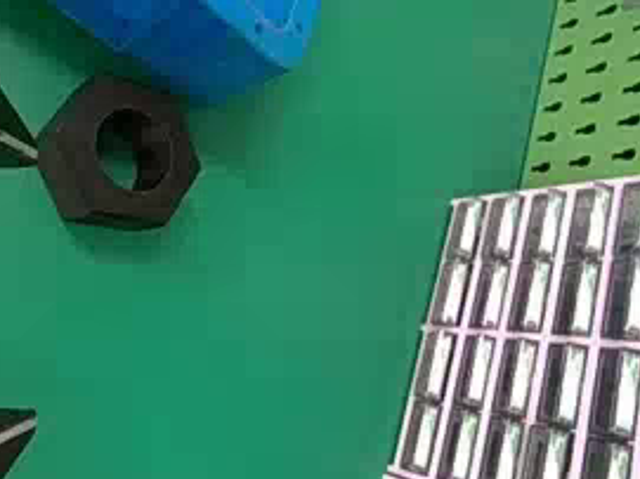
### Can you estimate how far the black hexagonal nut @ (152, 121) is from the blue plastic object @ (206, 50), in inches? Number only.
2.1

